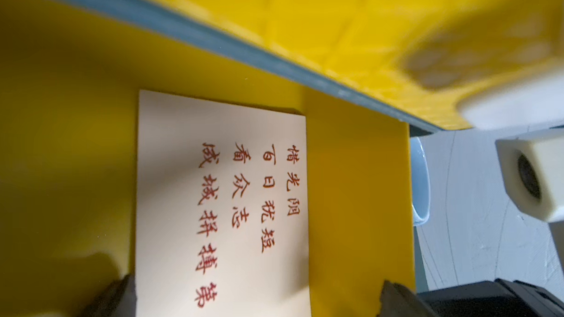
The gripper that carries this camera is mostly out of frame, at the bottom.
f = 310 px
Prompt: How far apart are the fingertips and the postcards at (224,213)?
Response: 37 mm in a straight line.

